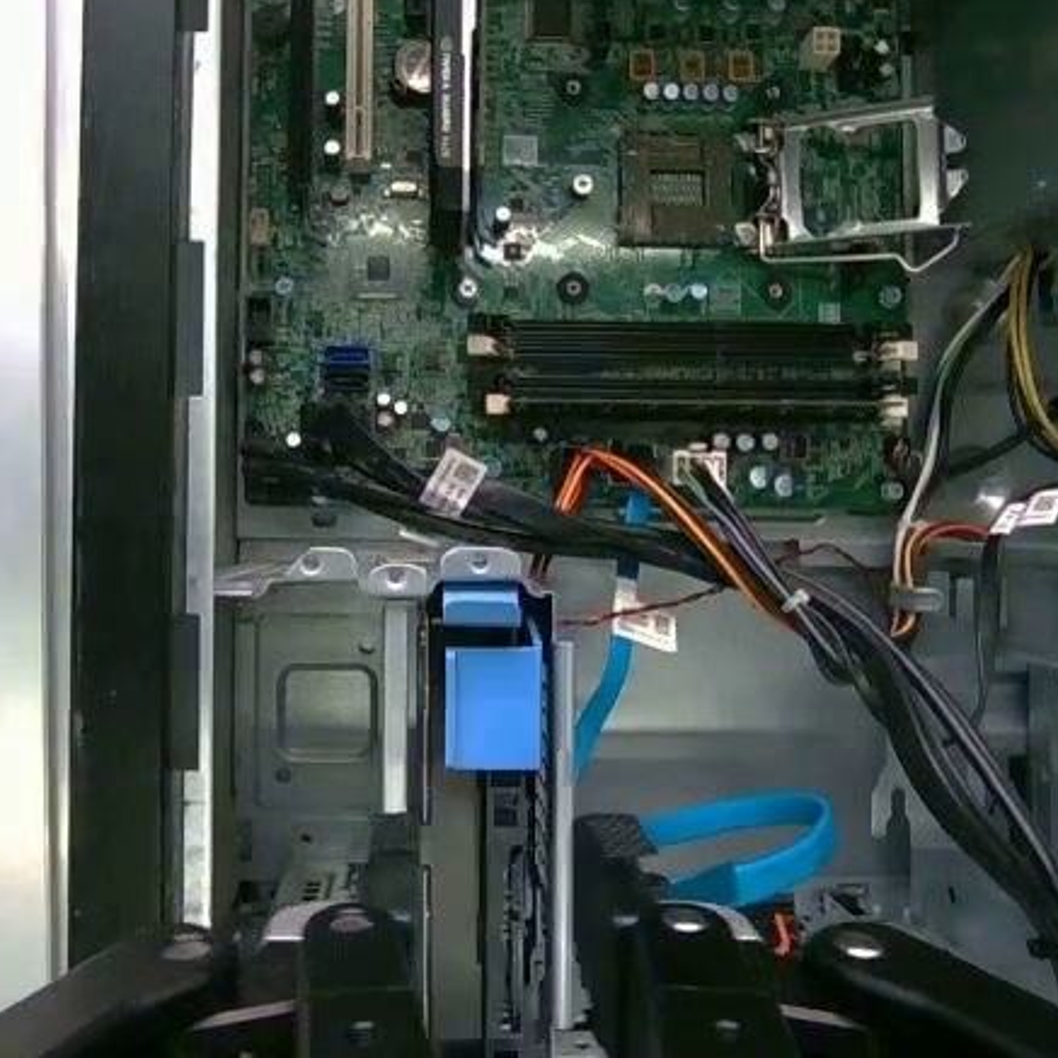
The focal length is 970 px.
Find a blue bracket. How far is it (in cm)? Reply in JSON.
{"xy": [497, 688], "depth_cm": 20.6}
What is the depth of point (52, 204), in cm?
36.7
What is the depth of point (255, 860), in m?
0.355
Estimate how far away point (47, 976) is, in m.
0.359
